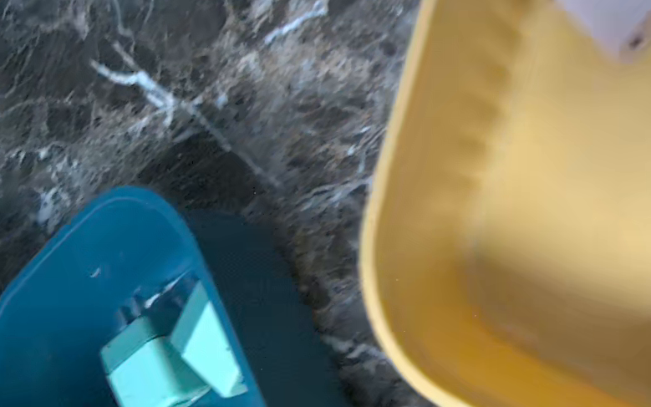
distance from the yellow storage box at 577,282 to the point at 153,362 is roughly 21.6 cm
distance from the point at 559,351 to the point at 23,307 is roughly 26.0 cm
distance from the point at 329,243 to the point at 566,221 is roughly 12.2 cm
